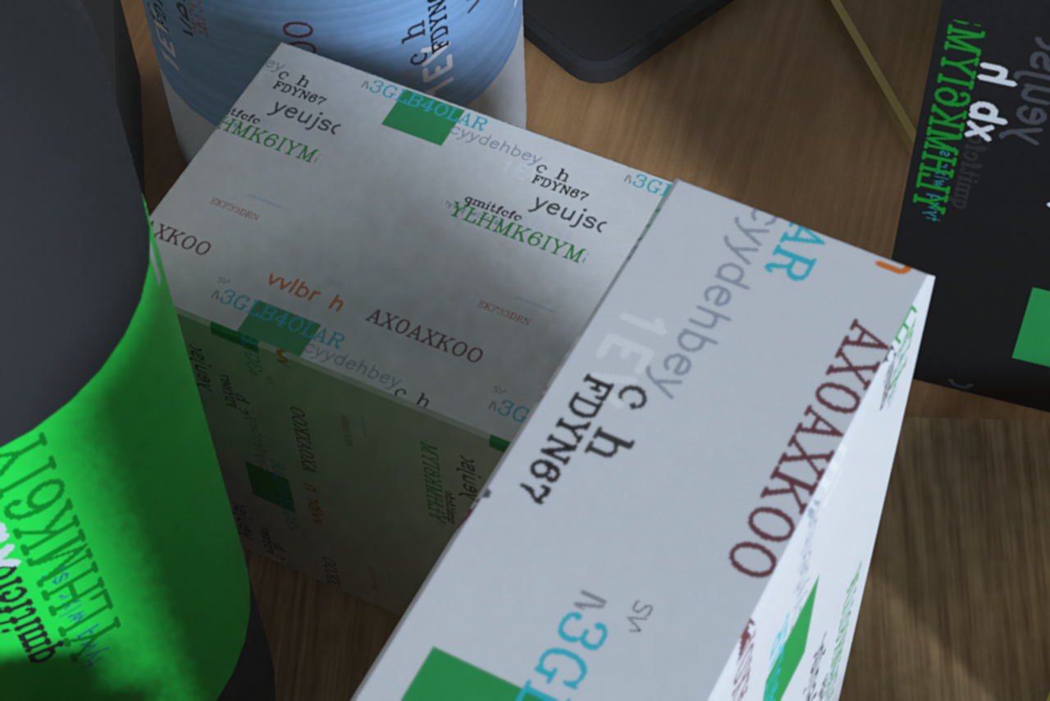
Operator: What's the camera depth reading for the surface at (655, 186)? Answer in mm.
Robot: 392 mm
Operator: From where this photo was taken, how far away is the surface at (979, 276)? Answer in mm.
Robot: 434 mm
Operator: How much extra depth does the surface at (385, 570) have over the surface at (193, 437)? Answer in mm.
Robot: 84 mm
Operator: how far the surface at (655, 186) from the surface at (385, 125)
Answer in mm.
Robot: 55 mm
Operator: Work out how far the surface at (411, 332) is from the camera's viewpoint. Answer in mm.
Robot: 373 mm
